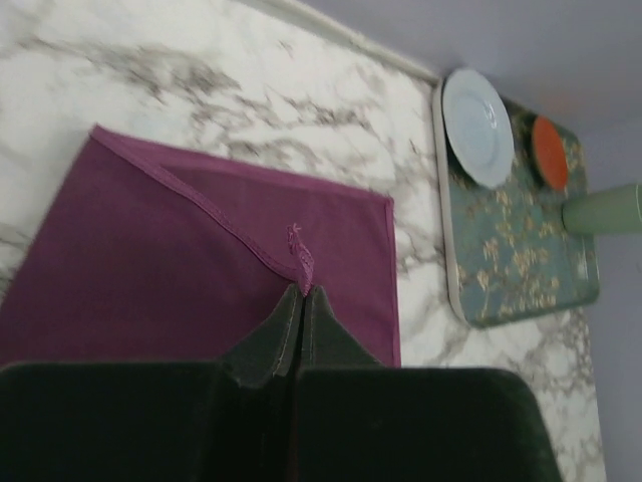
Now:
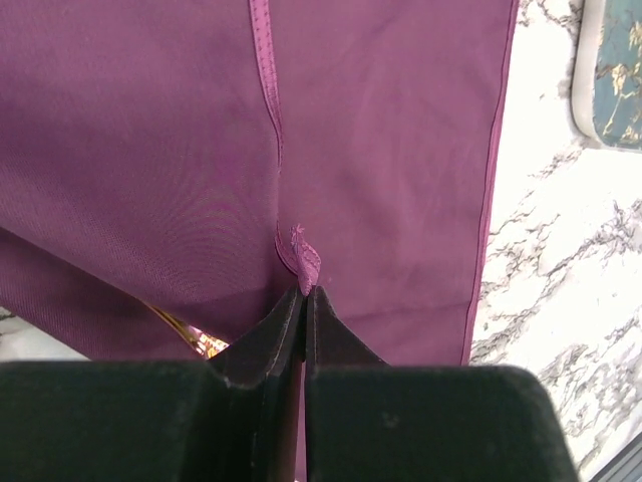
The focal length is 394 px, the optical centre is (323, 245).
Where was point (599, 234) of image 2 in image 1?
hidden
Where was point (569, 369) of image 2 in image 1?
out of view
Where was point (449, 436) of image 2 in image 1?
on the gripper
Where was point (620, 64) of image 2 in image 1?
[481, 270]
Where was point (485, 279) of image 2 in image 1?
hidden
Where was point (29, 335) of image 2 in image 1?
out of view
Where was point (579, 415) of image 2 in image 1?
out of view
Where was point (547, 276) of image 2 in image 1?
hidden
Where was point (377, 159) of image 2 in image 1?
hidden
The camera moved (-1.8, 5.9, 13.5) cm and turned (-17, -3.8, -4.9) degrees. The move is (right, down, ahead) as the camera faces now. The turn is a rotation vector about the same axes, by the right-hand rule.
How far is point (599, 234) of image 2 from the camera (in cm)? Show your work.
Same point in image 1: hidden, so can't triangulate
Depth by eye ≈ 37.6 cm
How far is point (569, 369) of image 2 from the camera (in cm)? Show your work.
Same point in image 1: out of view, so can't triangulate
Depth by eye ≈ 39.7 cm
